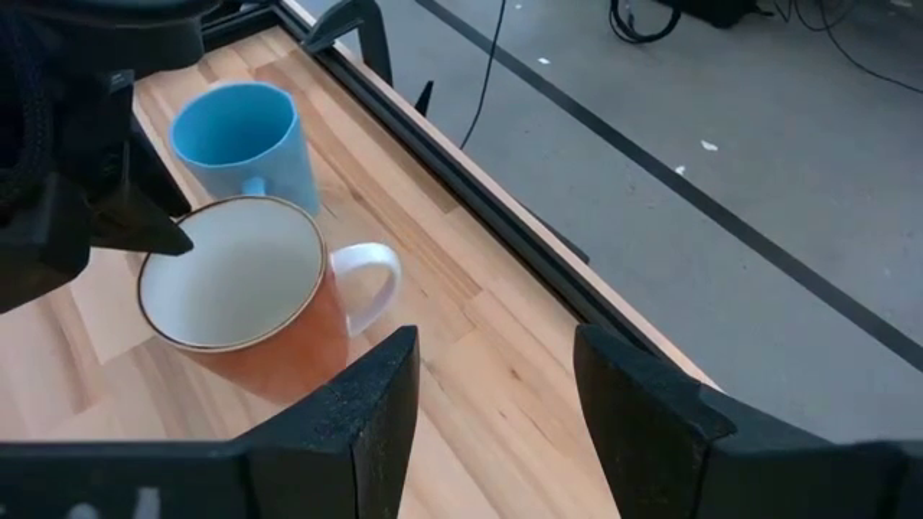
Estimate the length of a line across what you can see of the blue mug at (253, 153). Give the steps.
True size ≈ 7.7 cm
Edge pixels: (188, 168), (304, 142)
Size in pixels = sqrt((304 - 188)^2 + (168 - 142)^2) = 119 px
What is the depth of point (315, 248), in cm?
24.1
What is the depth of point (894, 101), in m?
1.834
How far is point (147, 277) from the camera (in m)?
0.224
